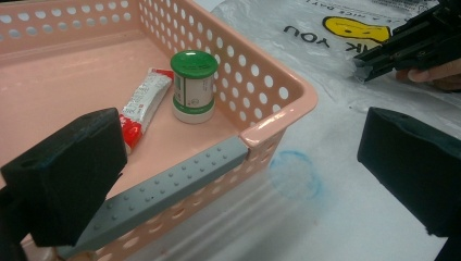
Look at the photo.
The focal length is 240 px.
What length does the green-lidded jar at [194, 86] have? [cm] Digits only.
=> 6.4
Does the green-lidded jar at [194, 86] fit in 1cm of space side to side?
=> no
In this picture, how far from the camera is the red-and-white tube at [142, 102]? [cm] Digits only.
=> 21.1
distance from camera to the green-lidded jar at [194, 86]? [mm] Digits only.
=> 195
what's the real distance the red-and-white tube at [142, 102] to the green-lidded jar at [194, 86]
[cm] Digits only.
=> 5.2
